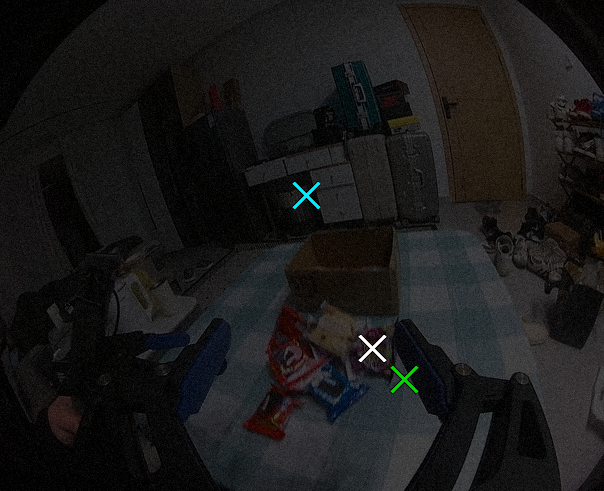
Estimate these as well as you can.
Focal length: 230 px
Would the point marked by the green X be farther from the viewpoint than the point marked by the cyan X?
nope
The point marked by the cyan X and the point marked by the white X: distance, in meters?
It comes to 1.94 m.
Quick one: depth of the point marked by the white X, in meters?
It's 0.30 m away.
